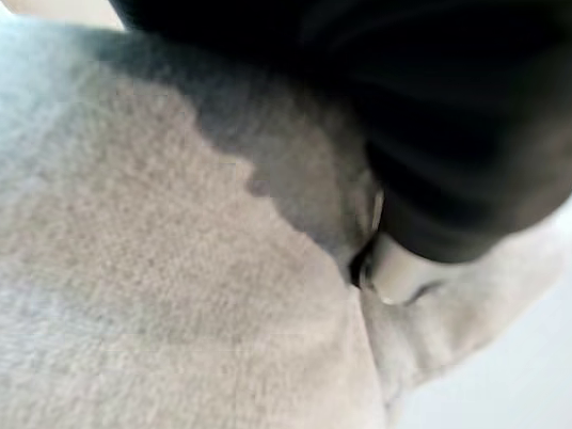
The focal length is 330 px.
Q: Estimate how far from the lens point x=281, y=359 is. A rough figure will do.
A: 8 centimetres, roughly.
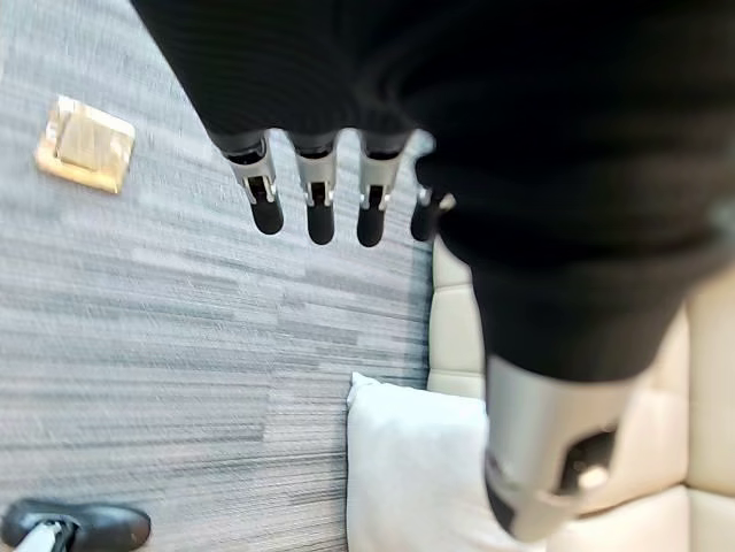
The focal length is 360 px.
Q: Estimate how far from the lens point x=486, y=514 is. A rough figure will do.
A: 56 centimetres, roughly.
